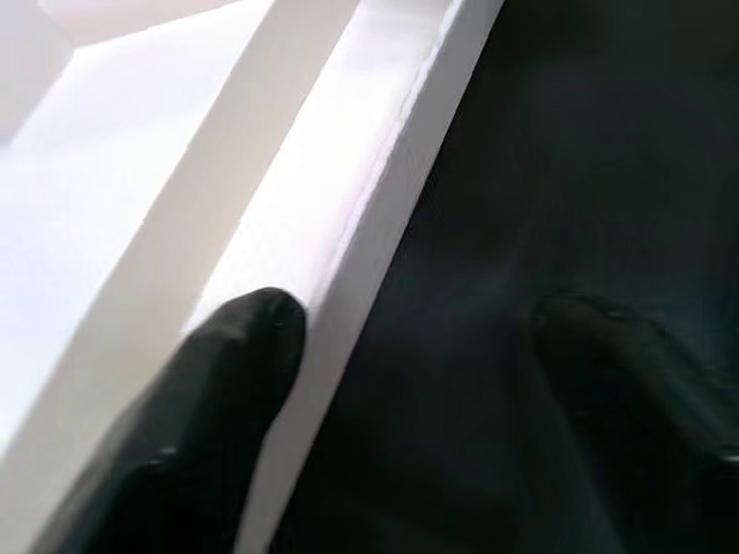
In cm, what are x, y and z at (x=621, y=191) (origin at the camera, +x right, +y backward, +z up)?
(6.3, -11.9, 2.1)

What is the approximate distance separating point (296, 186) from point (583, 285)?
9.9 centimetres

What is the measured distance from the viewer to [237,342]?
0.073m

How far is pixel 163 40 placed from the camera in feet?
0.782

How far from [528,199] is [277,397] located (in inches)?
3.33

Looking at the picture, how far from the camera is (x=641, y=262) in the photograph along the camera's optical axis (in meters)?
0.110

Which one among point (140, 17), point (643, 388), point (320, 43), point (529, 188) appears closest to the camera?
point (643, 388)

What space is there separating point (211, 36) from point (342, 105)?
0.094 metres

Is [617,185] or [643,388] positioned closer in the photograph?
[643,388]

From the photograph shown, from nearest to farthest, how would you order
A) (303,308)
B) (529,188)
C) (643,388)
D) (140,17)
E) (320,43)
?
1. (643,388)
2. (303,308)
3. (529,188)
4. (320,43)
5. (140,17)

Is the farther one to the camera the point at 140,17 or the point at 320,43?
the point at 140,17

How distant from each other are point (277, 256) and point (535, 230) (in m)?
0.079

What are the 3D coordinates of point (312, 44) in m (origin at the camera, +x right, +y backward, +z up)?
(-0.024, -0.180, 0.088)

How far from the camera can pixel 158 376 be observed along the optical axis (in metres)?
0.067

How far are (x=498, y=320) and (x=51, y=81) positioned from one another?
0.297 m

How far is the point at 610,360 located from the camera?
0.070m

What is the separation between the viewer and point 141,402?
6.2 cm

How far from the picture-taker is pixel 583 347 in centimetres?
7.7

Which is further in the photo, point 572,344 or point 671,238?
point 671,238

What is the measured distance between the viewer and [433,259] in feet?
0.416

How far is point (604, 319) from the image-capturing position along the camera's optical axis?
7.7 cm

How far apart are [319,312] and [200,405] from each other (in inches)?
1.46

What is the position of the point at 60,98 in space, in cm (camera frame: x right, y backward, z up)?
(-17.5, -26.2, 9.8)
